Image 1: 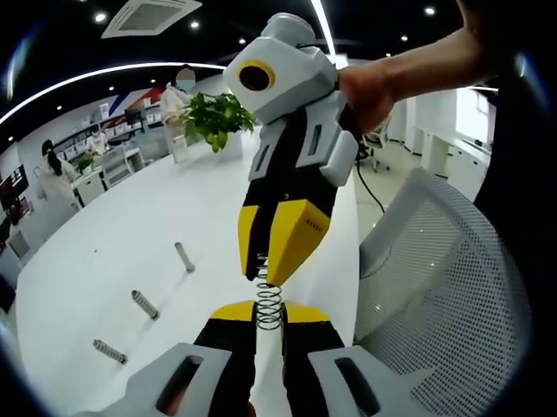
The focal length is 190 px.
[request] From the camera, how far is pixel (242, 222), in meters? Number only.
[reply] 0.129
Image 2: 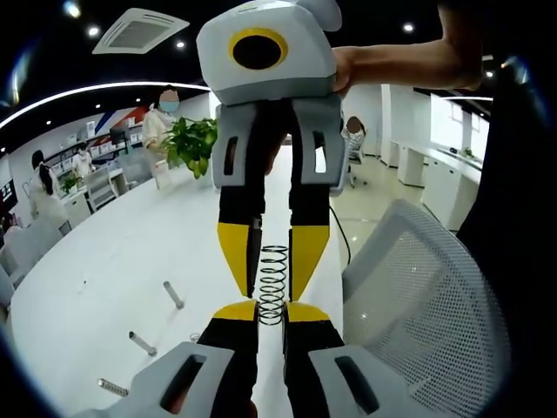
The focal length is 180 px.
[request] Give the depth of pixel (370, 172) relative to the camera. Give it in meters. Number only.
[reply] 3.791
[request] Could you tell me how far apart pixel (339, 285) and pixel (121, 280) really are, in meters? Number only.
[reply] 0.461
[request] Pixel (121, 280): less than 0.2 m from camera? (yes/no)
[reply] no
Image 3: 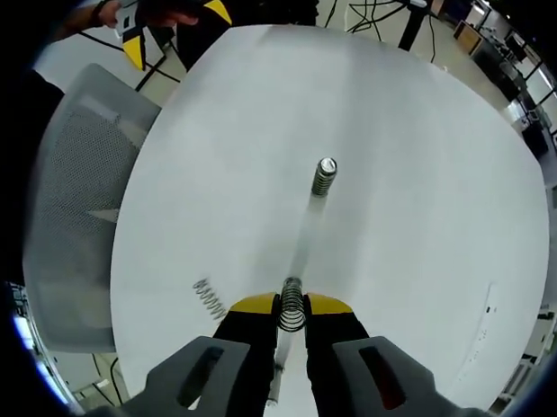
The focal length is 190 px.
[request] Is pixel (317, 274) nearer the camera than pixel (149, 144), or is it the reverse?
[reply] pixel (317, 274)
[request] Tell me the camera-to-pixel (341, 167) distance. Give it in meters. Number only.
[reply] 0.187
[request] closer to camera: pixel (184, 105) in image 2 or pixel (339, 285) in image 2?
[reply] pixel (339, 285) in image 2
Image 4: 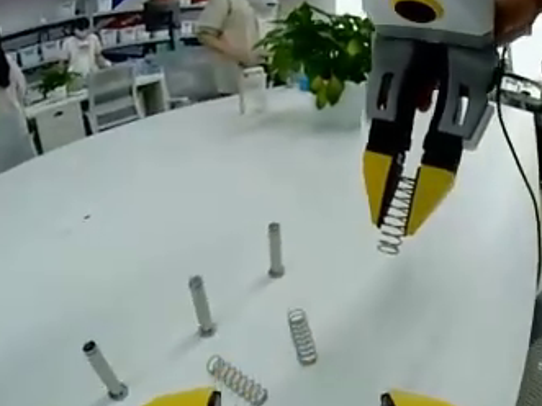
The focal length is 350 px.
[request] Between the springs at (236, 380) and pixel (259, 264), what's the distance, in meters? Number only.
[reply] 0.153
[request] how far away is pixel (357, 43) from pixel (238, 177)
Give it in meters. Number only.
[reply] 0.444
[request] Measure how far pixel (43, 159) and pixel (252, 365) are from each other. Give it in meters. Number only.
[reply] 0.946
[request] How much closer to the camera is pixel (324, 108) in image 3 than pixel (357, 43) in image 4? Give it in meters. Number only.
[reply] 0.537
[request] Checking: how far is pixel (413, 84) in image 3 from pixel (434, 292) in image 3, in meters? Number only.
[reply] 0.317
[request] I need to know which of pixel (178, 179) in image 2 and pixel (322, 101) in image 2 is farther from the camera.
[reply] pixel (178, 179) in image 2
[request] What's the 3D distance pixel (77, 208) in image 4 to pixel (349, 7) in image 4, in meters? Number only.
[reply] 6.084
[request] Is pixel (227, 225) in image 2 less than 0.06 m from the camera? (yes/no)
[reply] no
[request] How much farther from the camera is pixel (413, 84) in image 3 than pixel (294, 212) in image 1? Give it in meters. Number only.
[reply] 0.113
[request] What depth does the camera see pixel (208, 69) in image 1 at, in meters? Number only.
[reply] 4.463
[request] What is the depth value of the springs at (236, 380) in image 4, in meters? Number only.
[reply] 0.238
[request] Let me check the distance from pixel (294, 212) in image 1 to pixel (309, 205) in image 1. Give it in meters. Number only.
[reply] 0.008
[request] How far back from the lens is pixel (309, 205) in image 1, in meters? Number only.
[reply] 0.094
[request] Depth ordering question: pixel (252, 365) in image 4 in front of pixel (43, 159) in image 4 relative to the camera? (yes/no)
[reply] yes
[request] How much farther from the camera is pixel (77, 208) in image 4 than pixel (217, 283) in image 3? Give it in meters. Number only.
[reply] 0.362
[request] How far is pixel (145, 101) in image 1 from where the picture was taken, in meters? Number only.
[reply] 3.873
